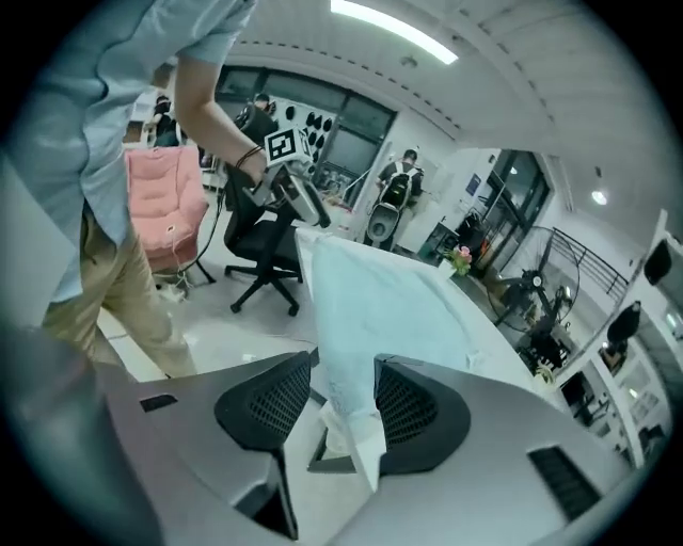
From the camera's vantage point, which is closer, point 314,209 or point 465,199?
point 314,209

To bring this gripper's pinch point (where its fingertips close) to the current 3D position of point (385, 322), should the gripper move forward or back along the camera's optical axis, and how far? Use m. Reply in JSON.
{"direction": "forward", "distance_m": 0.136}

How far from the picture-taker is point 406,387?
63 mm

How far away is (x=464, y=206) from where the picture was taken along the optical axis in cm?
289.8

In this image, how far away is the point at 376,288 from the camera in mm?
311

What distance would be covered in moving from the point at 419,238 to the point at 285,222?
9.513ft

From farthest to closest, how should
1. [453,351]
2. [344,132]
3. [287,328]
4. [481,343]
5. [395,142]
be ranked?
[344,132]
[395,142]
[287,328]
[481,343]
[453,351]

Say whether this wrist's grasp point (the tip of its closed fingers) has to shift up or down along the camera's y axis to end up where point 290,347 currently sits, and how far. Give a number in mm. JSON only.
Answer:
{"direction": "down", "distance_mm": 385}

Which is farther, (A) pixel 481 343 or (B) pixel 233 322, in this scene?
(B) pixel 233 322

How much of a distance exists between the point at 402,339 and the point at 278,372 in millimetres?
205

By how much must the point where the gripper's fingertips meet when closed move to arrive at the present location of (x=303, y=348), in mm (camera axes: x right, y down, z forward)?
(-237, 402, 840)

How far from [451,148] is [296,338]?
3945mm

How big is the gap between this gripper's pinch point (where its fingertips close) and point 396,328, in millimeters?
166

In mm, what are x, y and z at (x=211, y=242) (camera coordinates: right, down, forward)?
(-1250, -318, 1280)

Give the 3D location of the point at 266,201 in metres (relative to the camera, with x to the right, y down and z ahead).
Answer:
(-0.152, -0.149, 0.287)

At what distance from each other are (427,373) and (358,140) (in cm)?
355.4

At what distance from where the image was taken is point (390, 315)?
26.2 centimetres

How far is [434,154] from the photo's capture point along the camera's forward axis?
2341 mm

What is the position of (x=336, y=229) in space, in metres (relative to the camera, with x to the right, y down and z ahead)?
(-0.100, -0.792, 2.712)

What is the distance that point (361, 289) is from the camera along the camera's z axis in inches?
11.25

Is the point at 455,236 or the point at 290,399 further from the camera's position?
the point at 455,236

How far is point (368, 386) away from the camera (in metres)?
0.15

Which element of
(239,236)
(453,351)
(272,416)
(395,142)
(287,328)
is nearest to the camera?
(272,416)

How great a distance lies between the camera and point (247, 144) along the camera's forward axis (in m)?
0.26

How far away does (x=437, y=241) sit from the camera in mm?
3266

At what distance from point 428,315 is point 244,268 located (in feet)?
3.92

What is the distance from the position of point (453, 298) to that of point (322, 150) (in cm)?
325.2
